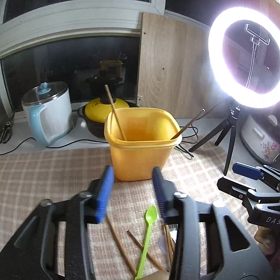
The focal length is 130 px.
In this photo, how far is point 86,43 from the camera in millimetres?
364

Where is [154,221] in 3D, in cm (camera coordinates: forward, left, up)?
(24.3, -3.4, -17.3)

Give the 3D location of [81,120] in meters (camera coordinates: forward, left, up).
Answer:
(0.471, 0.225, 0.077)

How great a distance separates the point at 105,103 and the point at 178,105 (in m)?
0.31

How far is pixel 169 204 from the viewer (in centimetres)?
7.2

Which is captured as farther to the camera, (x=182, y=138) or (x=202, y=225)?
(x=182, y=138)

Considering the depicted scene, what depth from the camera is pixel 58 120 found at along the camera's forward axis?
0.34 metres

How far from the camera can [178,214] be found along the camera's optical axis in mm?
66

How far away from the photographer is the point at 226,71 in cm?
23.0

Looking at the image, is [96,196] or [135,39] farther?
[135,39]

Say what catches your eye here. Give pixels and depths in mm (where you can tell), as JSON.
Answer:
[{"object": "green plastic spoon", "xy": [148, 232], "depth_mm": 218}, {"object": "yellow lid", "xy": [98, 112], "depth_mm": 356}, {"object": "rice cooker", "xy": [264, 138]}, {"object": "lit ring light", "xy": [249, 58]}, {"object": "yellow plastic container", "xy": [141, 150], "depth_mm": 227}, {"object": "black tripod", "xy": [232, 139], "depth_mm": 316}]

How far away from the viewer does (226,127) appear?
0.35 metres

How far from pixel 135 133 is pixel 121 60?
32.7cm

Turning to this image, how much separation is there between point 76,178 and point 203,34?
2.171 feet

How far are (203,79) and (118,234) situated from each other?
0.61m

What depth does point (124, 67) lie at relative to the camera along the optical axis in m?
0.48

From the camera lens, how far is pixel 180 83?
46.7 centimetres

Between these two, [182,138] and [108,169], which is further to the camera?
[182,138]
